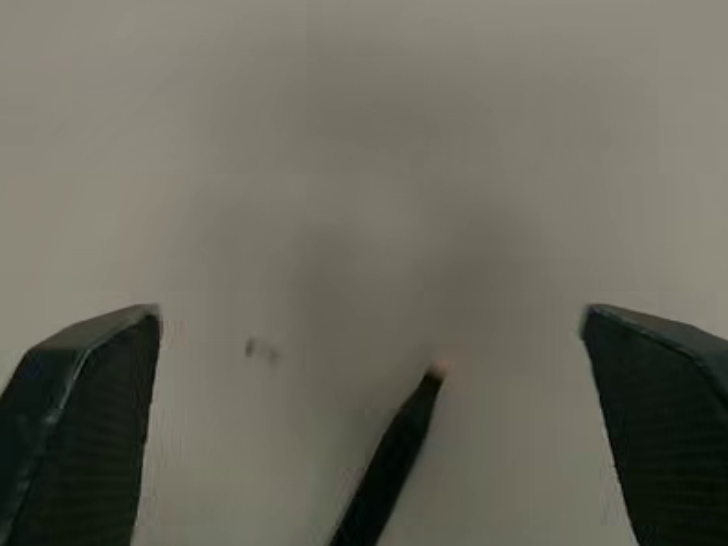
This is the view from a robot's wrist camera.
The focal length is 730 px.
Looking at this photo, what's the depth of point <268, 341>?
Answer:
17.9 centimeters.
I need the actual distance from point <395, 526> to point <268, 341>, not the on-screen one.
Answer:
5.3 centimeters.
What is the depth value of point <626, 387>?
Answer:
9.3 centimeters.
